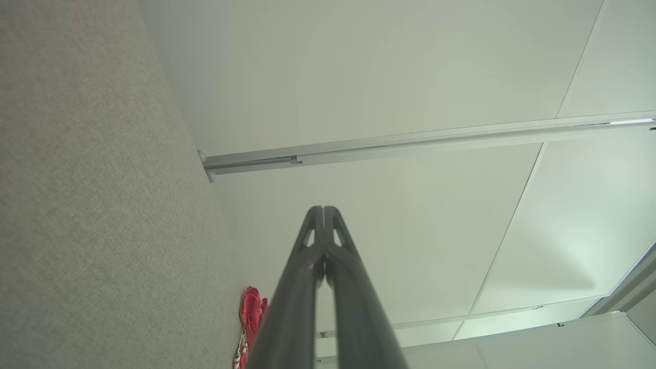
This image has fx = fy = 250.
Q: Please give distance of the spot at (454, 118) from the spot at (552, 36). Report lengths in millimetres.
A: I get 241 mm.
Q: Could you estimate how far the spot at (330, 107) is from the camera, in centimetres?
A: Roughly 56.9 cm.
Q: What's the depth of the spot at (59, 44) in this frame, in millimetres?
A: Roughly 159 mm.
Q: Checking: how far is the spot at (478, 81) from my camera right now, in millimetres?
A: Looks like 556 mm.
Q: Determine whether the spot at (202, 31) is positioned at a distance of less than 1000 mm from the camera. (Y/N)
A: Y
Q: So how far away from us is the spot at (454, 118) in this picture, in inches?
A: Depth: 23.9 in.
